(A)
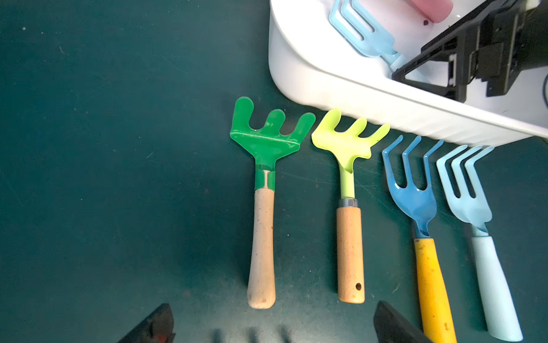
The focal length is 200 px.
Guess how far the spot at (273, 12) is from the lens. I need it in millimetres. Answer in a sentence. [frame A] The spot at (273, 12) sits 154 millimeters from the camera.
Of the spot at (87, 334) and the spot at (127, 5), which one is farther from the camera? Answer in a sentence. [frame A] Comparing the spot at (127, 5) with the spot at (87, 334), the object at greater depth is the spot at (127, 5).
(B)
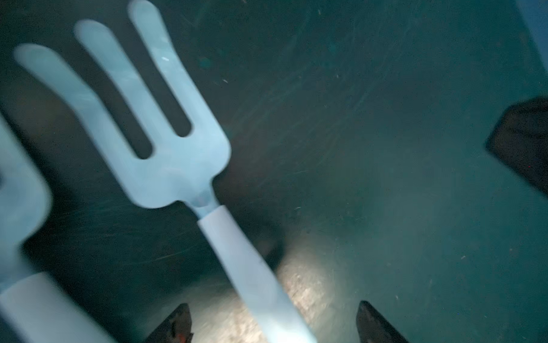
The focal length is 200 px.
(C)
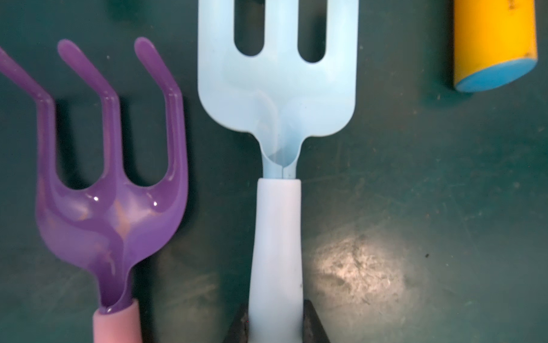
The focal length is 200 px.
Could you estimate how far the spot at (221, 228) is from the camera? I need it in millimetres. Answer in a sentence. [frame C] From where the picture was taken, the spot at (221, 228) is about 105 millimeters away.
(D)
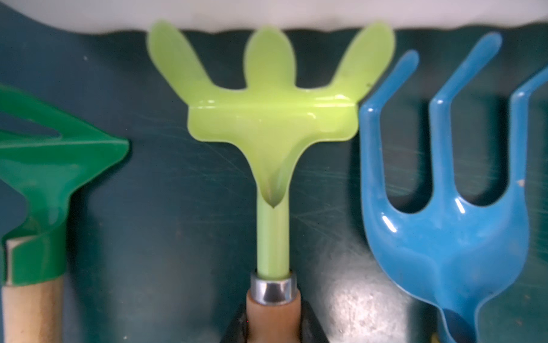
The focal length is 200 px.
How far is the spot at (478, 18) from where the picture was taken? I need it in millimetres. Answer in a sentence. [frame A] The spot at (478, 18) is at a depth of 172 millimeters.
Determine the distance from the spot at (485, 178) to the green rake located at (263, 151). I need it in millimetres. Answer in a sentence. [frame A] Measured in 3D, the distance from the spot at (485, 178) to the green rake located at (263, 151) is 302 millimeters.
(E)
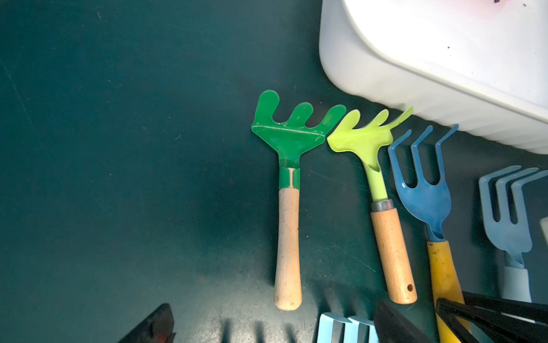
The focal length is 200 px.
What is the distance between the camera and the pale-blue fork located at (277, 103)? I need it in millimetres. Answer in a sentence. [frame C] The pale-blue fork located at (277, 103) lies at roughly 95 millimeters from the camera.
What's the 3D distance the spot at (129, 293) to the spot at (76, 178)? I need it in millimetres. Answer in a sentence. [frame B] The vector from the spot at (129, 293) to the spot at (76, 178) has a length of 69 millimeters.
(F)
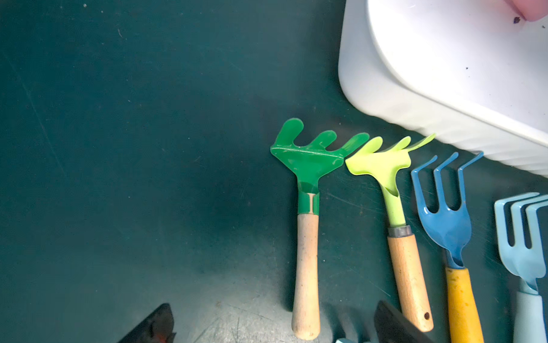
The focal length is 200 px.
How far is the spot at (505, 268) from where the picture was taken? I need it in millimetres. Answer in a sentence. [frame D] The distance between the lens and the spot at (505, 268) is 80 millimeters.
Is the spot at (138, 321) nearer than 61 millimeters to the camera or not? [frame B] No
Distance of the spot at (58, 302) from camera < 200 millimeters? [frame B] Yes
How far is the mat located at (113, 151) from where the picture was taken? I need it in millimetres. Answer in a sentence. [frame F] Along the camera's viewing axis, the mat located at (113, 151) is 159 millimeters out.
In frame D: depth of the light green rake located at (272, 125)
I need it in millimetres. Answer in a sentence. The photo places the light green rake located at (272, 125) at a depth of 87 millimeters.
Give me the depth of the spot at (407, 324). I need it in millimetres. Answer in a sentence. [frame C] Along the camera's viewing axis, the spot at (407, 324) is 107 millimeters out.
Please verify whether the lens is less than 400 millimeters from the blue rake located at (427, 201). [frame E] Yes
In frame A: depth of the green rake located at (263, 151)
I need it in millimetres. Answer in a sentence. As far as I can tell, the green rake located at (263, 151) is 194 millimeters from the camera.
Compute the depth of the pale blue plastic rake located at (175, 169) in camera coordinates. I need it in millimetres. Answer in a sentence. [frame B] Measured from the camera, the pale blue plastic rake located at (175, 169) is 128 millimeters away.
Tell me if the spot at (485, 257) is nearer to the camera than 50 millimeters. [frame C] No
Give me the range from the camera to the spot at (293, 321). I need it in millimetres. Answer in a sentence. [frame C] The z-distance from the camera to the spot at (293, 321) is 77 millimeters.
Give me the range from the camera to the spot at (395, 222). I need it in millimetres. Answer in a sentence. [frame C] In camera coordinates, the spot at (395, 222) has a depth of 107 millimeters.
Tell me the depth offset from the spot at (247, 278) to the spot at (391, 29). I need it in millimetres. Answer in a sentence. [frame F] Taking the spot at (247, 278) as the reference, the spot at (391, 29) is farther away by 58 millimeters.
